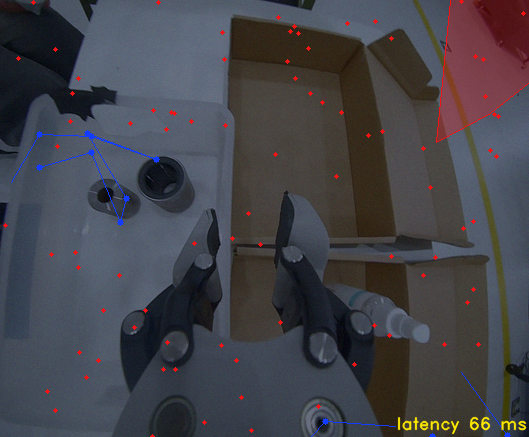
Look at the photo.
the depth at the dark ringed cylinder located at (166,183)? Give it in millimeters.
254 mm, roughly.

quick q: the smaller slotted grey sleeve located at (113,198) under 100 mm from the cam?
No.

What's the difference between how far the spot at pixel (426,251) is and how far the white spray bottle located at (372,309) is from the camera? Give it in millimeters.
Just about 138 mm.

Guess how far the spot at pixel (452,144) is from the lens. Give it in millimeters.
1280 mm or so.

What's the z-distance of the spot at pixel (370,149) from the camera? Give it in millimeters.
Maybe 287 mm.

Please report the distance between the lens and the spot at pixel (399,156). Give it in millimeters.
288 mm, roughly.

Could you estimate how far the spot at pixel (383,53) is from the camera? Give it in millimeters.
Its depth is about 312 mm.

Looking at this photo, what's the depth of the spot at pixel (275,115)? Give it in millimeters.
I'd say 321 mm.

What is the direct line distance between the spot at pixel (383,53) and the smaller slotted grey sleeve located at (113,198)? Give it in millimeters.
463 mm or so.

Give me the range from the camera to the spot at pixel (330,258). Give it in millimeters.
It's 223 mm away.

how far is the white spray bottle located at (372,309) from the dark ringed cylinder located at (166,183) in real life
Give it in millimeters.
roughly 275 mm

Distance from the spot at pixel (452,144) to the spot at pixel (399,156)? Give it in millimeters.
Straight line: 1573 mm.

